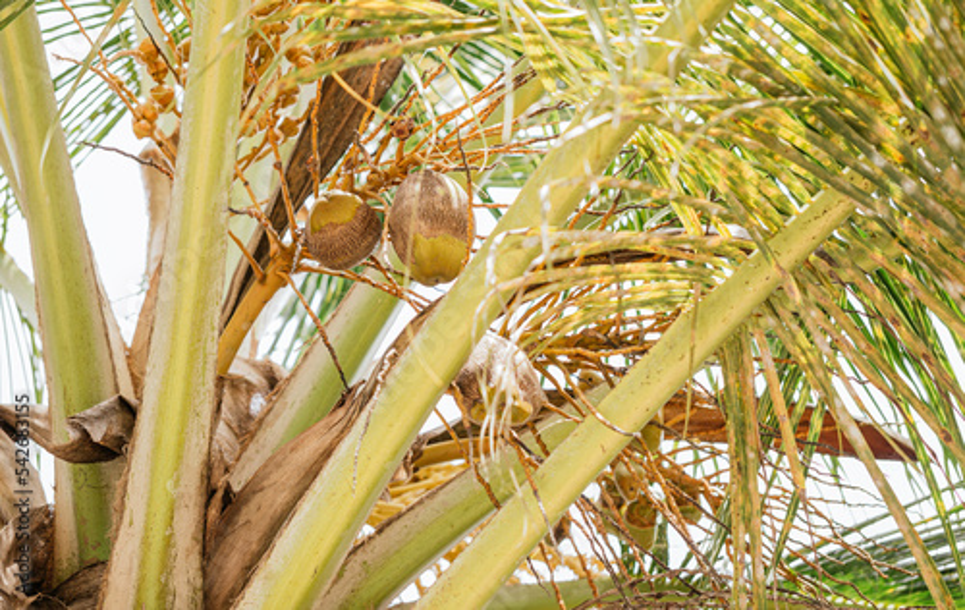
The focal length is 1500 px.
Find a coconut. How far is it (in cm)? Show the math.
Position in the image: (431, 226)
Endpoints: (425, 170), (435, 284)
Size in the image = sqrt((435 - 425)^2 + (284 - 170)^2) = 114 px
Real size ≈ 19.0 cm
Distance = focal length * real size / size in the image = 1500 * 19.0 / 114 = 250.0 cm
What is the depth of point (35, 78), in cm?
273.7
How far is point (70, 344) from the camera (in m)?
2.844
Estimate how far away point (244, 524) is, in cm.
273.3
